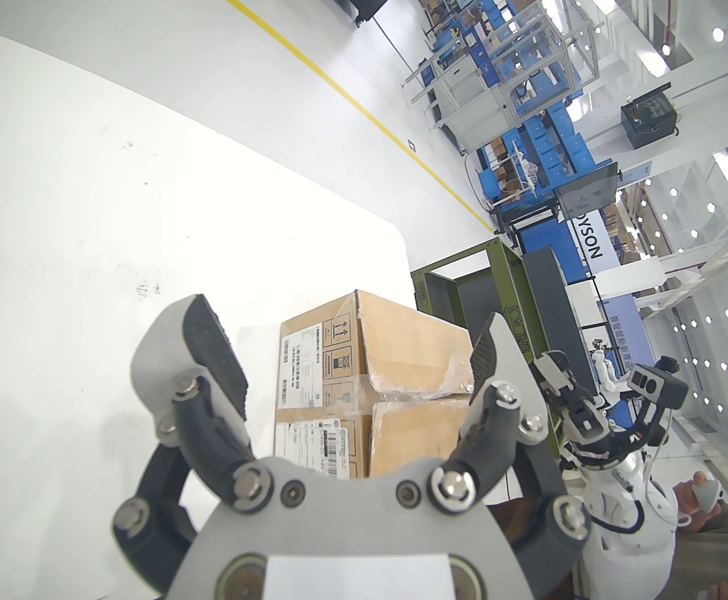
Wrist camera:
I wonder if pixel (642,261) is further away from the camera than pixel (155,181). Reply YES or NO. YES
Pixel (92,387) is how far from pixel (366,528)? Use m. 0.32 metres
How far apart, point to point, are pixel (287,109) and pixel (155,181)? Use m. 1.59 metres
